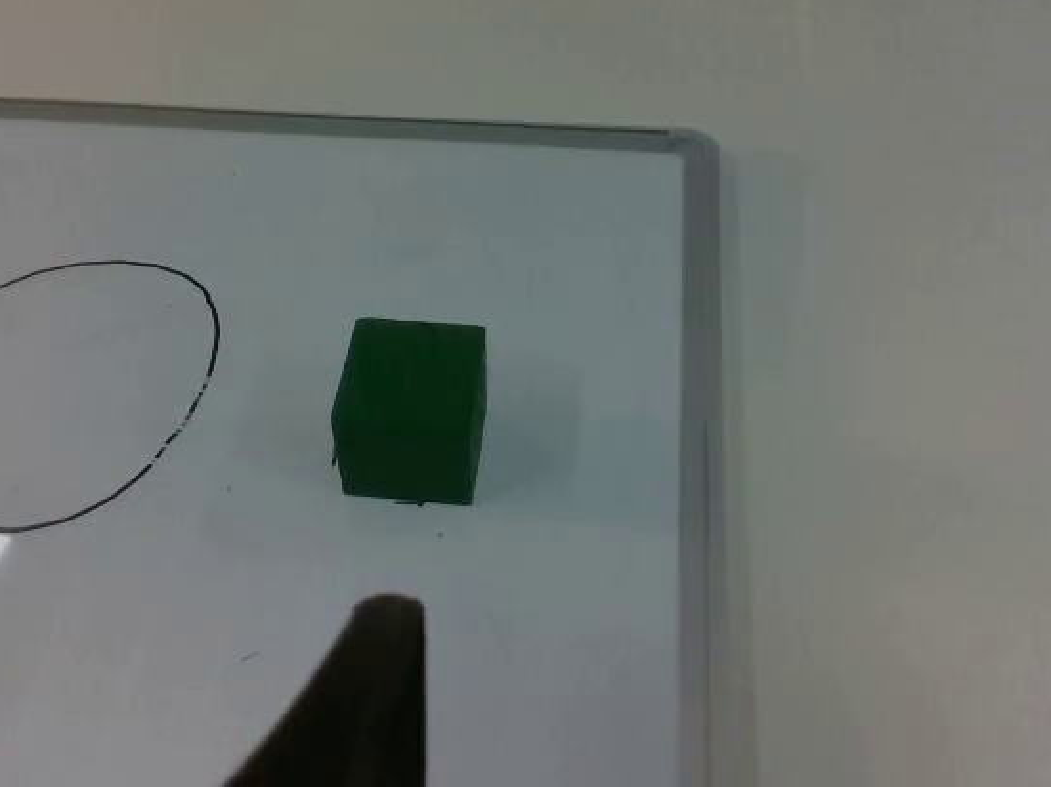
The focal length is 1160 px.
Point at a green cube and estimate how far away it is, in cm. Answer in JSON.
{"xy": [415, 411], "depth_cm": 39.5}
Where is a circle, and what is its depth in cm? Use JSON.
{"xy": [60, 392], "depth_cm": 47.5}
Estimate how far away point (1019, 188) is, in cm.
53.4
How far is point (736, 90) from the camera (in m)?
0.593
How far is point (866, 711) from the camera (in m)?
0.371
